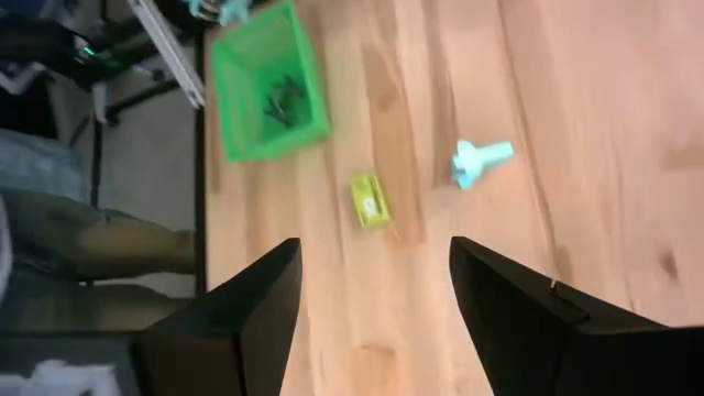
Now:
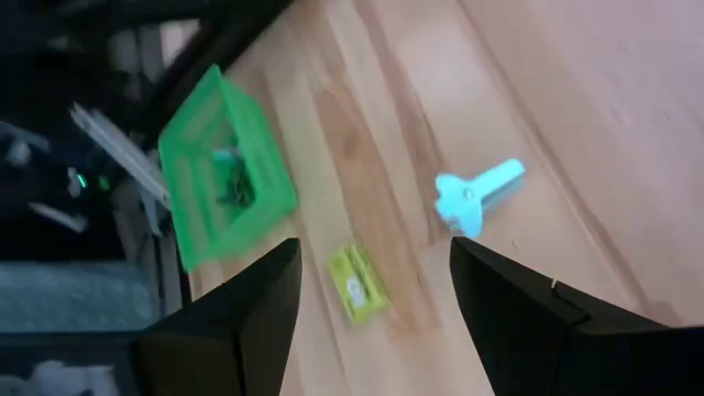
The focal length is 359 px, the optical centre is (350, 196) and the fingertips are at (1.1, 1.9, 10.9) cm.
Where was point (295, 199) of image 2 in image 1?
[329, 130]
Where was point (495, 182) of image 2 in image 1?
[494, 154]
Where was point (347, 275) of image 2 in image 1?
[365, 195]
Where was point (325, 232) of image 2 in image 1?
[350, 159]
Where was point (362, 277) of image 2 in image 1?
[377, 198]
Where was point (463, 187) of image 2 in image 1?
[476, 152]
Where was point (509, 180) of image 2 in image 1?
[502, 157]
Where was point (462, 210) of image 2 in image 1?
[472, 167]
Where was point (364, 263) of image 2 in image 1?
[380, 189]
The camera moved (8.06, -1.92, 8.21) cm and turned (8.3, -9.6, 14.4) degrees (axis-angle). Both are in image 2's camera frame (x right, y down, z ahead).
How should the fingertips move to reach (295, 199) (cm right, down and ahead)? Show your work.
Match in image 1: (329, 130)
Lens distortion: small
Corrected for the turn = (329, 130) rotated by (-8.3, 9.6, -14.4) degrees = (380, 182)
Parallax in x = 380 - 295 = 85 px
Pixels from centre = 380 - 350 = 30 px
Depth = (focal length · move right - pixels from centre · move ahead) / parallax = (359 · 8.06 - 30 · 8.21) / 85 = (2893.54 - 246.3) / 85 = 2647.24 / 85 = 31.1 cm
Right of the camera = (x - centre x) · depth / focal length = (295 - 350) · 31.1 / 359 = -4.8 cm
Down from the camera = (y - centre y) · depth / focal length = (199 - 196) · 31.1 / 359 = 0.3 cm
From the fingertips = (right, down, depth) - fingertips = (-4.8, 0.3, 31.1) - (1.1, 1.9, 10.9) = (-5.9, -1.6, 20.2) cm
Between the fingers? no
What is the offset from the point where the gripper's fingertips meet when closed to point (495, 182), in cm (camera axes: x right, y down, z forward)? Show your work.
Match in image 1: (494, 154)
Lens distortion: small
Corrected for the turn = (494, 154) rotated by (-8.3, 9.6, -14.4) degrees = (556, 160)
Parallax in x = 556 - 495 = 61 px
Pixels from centre = 556 - 350 = 206 px
Depth = (focal length · move right - pixels from centre · move ahead) / parallax = (359 · 8.06 - 206 · 8.21) / 61 = (2893.54 - 1691.26) / 61 = 1202.28 / 61 = 19.7 cm
Right of the camera = (x - centre x) · depth / focal length = (495 - 350) · 19.7 / 359 = 8.0 cm
Down from the camera = (y - centre y) · depth / focal length = (182 - 196) · 19.7 / 359 = -0.8 cm
From the fingertips = (right, down, depth) - fingertips = (8.0, -0.8, 19.7) - (1.1, 1.9, 10.9) = (6.9, -2.7, 8.8) cm
Between the fingers? no
